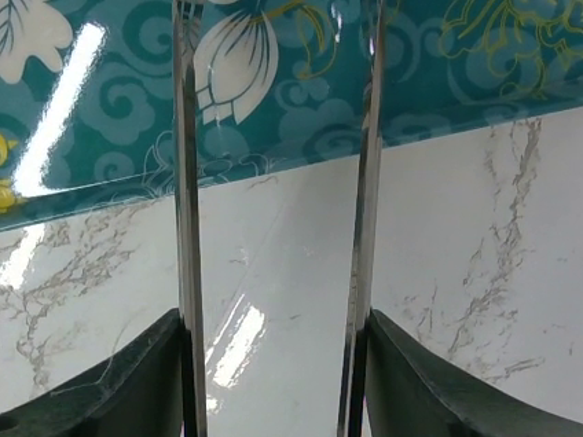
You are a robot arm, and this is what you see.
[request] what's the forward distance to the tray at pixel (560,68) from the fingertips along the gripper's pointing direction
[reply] ~10.4cm
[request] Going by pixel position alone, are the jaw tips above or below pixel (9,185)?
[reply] below
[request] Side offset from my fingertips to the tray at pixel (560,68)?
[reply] right by 11.0cm
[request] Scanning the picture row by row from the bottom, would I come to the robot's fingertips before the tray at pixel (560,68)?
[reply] yes
